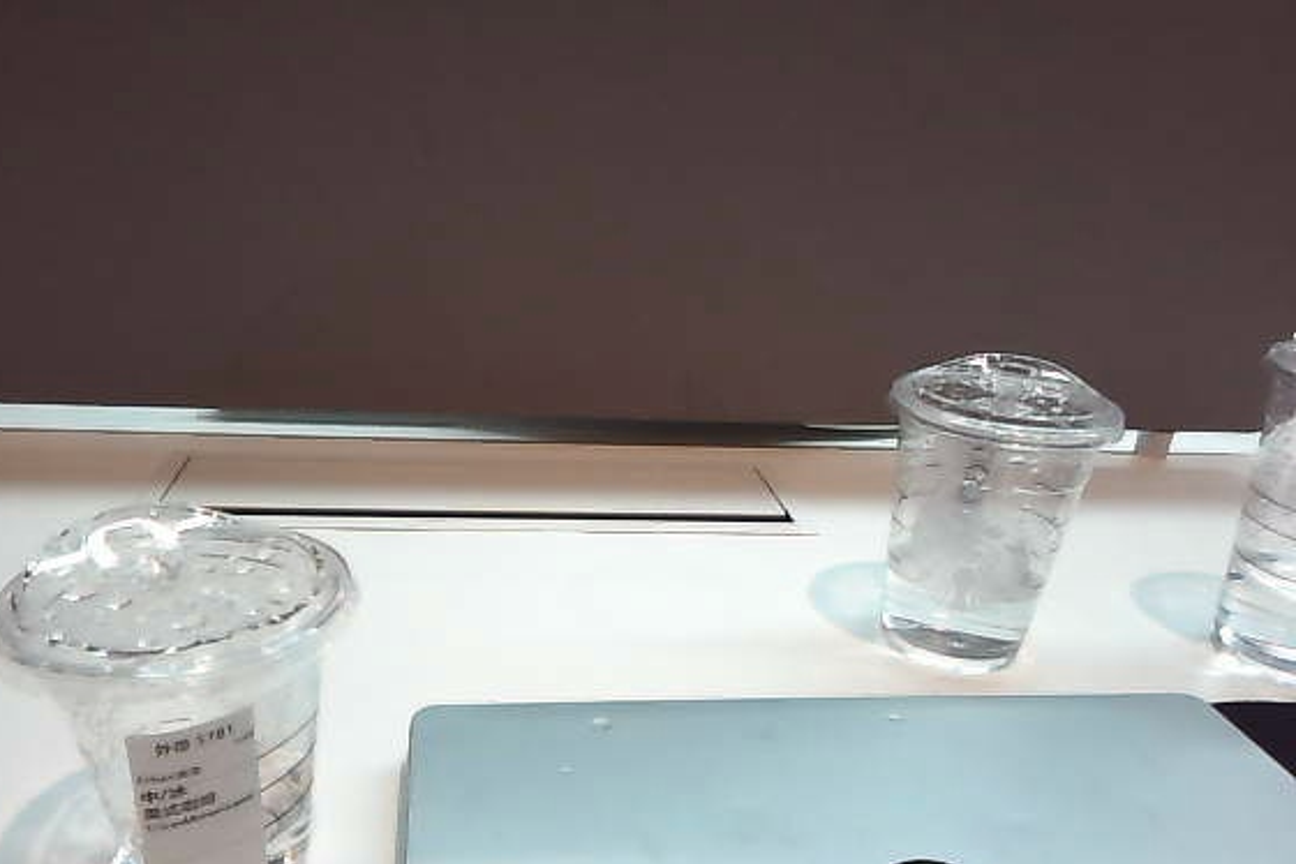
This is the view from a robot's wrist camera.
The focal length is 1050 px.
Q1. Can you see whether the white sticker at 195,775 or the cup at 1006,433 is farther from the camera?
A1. The cup.

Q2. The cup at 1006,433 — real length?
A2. 14.8cm.

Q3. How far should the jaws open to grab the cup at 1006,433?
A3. 7.8cm.

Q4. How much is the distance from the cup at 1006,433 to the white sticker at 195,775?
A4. 33.5cm.

